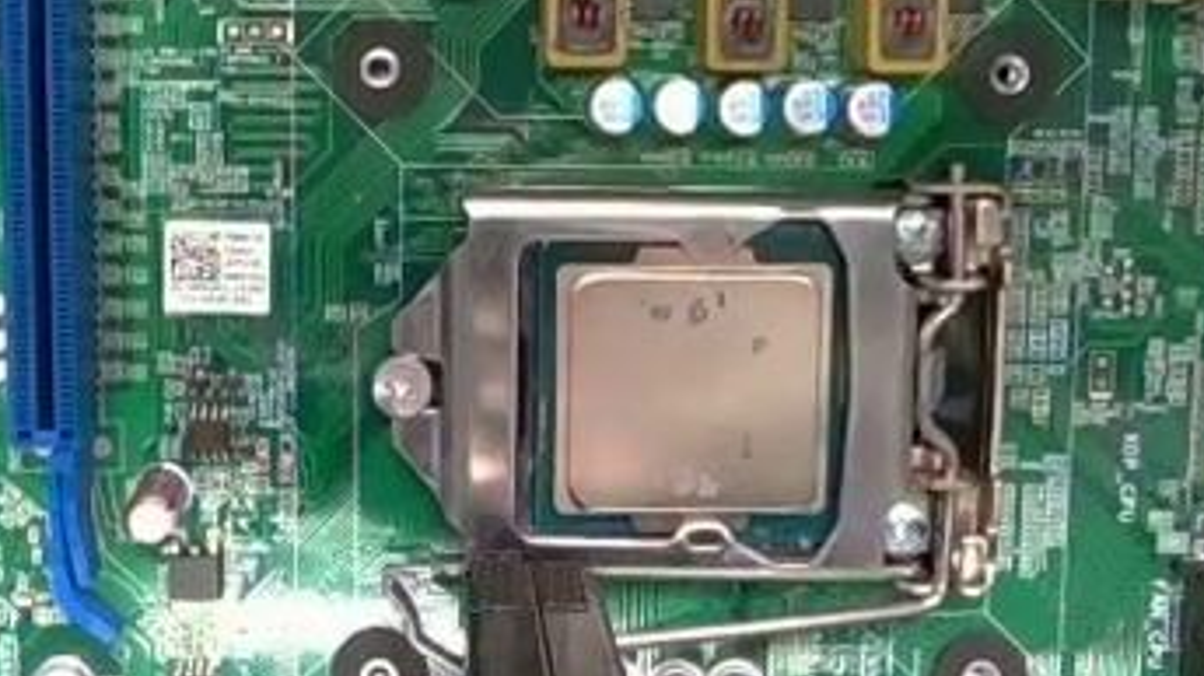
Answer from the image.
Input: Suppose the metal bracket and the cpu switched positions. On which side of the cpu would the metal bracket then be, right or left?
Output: left
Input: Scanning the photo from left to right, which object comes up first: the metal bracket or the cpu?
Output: the cpu
